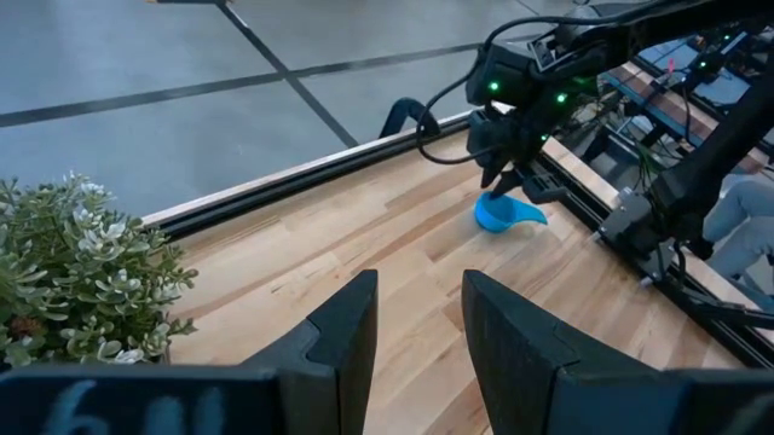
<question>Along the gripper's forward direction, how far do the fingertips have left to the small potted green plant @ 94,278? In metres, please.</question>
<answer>0.071</answer>
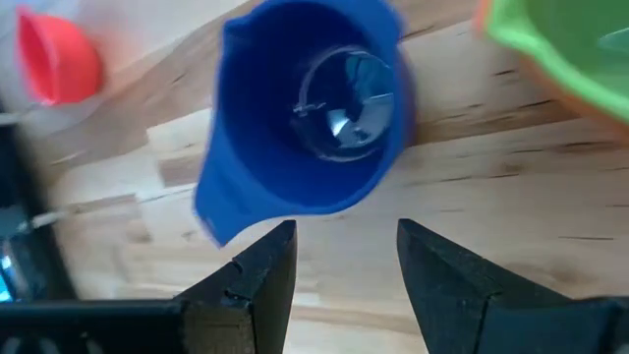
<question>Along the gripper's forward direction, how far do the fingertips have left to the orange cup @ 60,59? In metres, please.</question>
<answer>0.124</answer>
